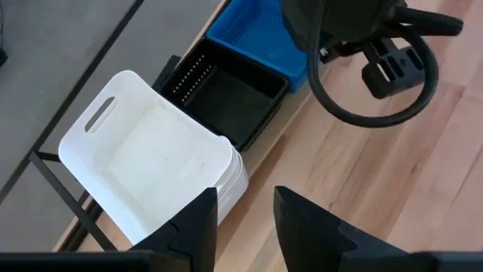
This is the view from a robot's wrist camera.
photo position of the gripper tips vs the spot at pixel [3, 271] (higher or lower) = higher
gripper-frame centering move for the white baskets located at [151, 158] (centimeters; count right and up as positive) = -10.7, -8.1
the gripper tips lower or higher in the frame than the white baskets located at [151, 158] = lower
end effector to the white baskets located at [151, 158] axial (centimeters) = 25.4
